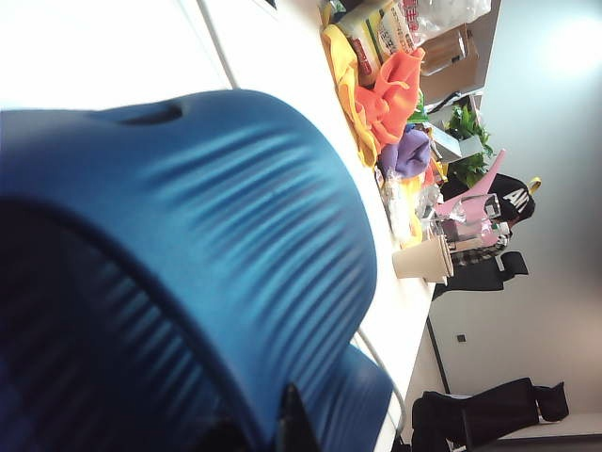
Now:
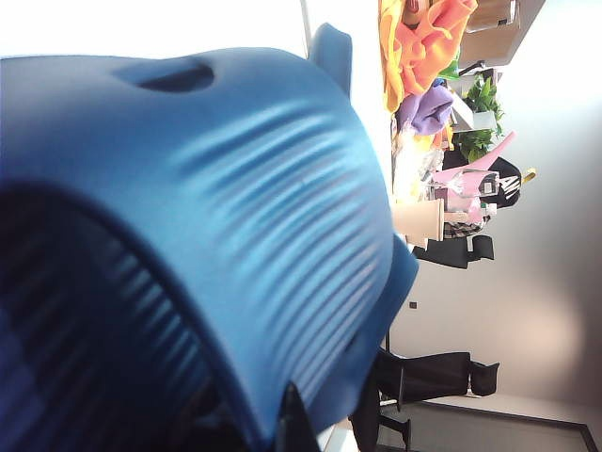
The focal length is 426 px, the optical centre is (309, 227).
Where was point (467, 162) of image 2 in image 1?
[466, 187]
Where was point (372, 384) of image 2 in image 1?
[437, 435]
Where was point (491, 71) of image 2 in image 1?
[467, 97]
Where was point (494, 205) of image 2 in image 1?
[504, 224]
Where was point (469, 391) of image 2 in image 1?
[541, 418]
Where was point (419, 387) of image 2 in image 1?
[488, 425]
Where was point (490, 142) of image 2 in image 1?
[484, 164]
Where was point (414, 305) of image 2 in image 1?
[462, 338]
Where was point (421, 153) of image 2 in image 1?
[414, 193]
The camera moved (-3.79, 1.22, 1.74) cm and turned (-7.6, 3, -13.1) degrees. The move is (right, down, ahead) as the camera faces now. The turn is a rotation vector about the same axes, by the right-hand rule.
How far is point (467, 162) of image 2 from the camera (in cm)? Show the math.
Same point in image 1: (466, 187)
Lens distortion: small
With the camera's turn undone = (466, 187) rotated by (7.6, -3, 13.1) degrees = (455, 165)
Parallax in x = 455 − 467 = -12 px
Pixels from centre = 455 − 309 = 146 px
Depth = (focal length × move right − pixels from centre × move ahead) ÷ parallax = (426 × (-3.79) − 146 × 1.74) ÷ (-12) = (-1614.54 − 254.04) ÷ (-12) = -1868.58 ÷ (-12) = 155.7 cm
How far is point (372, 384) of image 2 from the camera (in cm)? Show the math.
Same point in image 1: (437, 435)
Lens distortion: small
With the camera's turn undone = (437, 435) rotated by (7.6, -3, 13.1) degrees = (366, 387)
Parallax in x = 366 − 372 = -6 px, too small to triangulate
Depth by eye ≈ 257.3 cm
